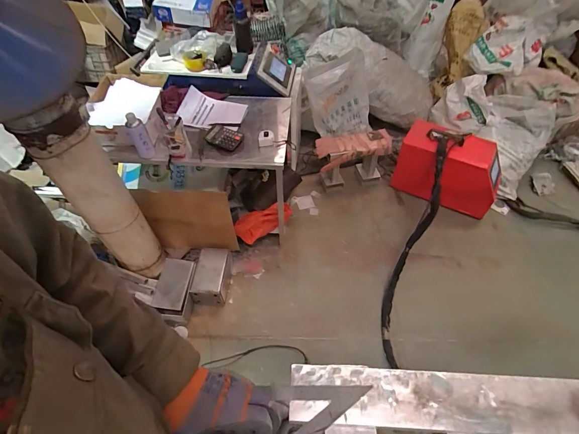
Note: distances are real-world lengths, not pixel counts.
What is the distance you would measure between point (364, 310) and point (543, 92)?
156.1cm

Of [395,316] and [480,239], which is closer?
[395,316]

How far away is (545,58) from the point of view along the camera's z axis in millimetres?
1986

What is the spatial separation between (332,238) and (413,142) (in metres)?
0.62

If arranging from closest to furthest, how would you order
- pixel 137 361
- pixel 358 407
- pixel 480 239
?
pixel 137 361 < pixel 358 407 < pixel 480 239

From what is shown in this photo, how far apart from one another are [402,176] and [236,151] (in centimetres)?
96.0

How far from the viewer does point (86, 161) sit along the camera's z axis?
1.06m

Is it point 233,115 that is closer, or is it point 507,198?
point 233,115

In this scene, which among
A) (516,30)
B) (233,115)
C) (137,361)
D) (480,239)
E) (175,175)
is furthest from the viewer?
(516,30)

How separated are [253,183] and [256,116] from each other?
0.34 metres

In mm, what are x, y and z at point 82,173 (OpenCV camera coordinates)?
(-681, -143, 1060)

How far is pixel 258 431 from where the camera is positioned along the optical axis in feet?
1.35

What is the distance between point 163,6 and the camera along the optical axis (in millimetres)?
1815

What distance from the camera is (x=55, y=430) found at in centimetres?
20.6

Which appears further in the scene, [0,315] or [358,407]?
[358,407]

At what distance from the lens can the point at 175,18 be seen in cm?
191.0

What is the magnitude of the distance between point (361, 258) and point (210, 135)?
892mm

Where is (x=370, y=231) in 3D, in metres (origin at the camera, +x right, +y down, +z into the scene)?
(0.446, 0.079, 1.780)

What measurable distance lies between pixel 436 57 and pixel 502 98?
2.008 ft

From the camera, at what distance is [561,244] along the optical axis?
5.193 feet

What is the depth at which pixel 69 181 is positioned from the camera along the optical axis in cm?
104.9

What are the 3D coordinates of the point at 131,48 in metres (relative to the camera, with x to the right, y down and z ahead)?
(-1.146, -1.219, 2.335)

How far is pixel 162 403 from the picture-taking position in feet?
1.31
